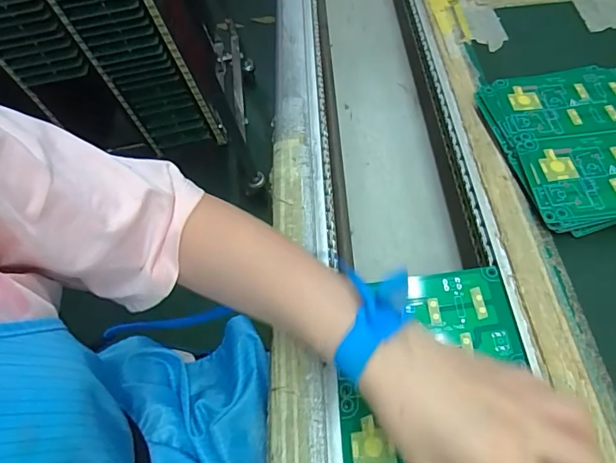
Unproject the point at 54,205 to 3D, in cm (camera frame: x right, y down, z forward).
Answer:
(-14.1, -1.7, 27.6)

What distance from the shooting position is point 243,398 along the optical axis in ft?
1.572

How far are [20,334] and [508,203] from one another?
0.347 metres

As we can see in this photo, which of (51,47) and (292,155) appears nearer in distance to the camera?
(292,155)

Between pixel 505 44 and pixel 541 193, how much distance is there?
236 mm

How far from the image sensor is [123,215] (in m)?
0.307

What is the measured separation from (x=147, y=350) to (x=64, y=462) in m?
0.255

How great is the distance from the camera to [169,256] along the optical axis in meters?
0.335

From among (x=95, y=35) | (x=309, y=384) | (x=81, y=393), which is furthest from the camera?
(x=95, y=35)

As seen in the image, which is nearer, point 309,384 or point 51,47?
point 309,384

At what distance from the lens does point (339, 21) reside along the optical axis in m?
0.782

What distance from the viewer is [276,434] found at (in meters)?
0.323

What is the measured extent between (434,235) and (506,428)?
320mm

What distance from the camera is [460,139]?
1.422 feet

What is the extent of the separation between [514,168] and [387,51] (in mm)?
404

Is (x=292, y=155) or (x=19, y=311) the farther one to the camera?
(x=292, y=155)

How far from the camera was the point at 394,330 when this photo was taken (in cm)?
26.4

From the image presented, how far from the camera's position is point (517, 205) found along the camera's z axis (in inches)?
14.64

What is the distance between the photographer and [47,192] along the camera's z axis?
27.3 centimetres

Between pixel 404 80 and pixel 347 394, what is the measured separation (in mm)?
482

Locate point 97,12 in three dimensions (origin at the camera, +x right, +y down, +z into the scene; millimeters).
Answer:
(-396, -421, 883)

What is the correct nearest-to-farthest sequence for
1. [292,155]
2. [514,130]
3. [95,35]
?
[514,130], [292,155], [95,35]

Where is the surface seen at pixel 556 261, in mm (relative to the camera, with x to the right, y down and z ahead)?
(197, 23, 339)
